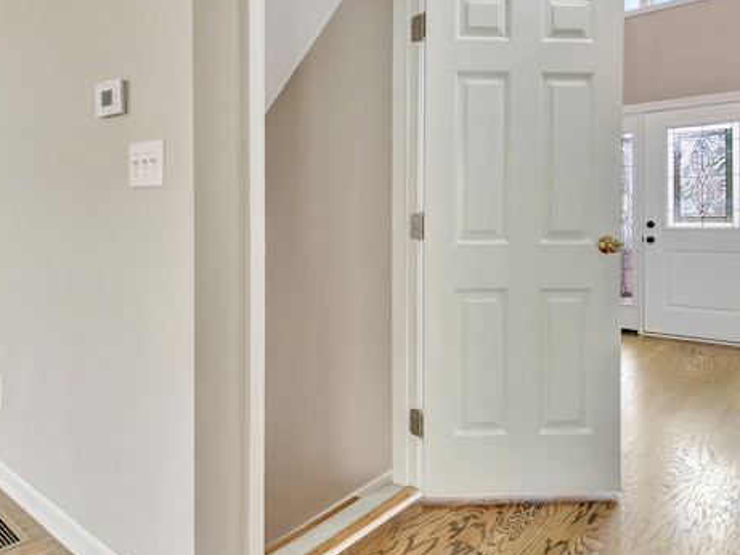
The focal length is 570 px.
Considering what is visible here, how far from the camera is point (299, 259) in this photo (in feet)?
6.90

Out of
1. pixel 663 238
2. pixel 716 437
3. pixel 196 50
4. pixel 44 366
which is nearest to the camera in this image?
pixel 196 50

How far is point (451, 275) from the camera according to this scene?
2.07m

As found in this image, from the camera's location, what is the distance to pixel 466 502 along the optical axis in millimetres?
2096

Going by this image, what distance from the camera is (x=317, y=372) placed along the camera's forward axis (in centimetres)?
216

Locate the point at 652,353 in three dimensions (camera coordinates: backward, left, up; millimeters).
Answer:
(-4483, -2200, -593)

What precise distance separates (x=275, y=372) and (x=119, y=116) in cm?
100

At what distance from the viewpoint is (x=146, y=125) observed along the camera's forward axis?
1.44 m

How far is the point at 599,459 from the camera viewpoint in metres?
2.11

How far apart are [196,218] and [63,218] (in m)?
0.73

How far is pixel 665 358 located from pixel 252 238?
388cm

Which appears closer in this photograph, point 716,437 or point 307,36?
point 307,36

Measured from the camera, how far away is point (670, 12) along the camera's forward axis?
4961mm

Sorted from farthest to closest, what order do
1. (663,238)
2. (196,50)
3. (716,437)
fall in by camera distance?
(663,238) → (716,437) → (196,50)

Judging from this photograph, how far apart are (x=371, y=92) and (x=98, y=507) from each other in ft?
5.58

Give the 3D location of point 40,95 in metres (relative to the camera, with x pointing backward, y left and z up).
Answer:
(-1.91, 1.10, 0.61)

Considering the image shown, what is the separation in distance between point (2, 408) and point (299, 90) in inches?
65.3

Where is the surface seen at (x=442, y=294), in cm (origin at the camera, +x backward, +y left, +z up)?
(-208, -26, -6)

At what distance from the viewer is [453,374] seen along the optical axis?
2094 mm

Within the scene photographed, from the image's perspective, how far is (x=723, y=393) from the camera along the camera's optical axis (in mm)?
3411

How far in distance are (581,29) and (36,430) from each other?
7.78ft

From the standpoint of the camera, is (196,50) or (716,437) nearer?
(196,50)

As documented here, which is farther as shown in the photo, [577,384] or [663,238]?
[663,238]
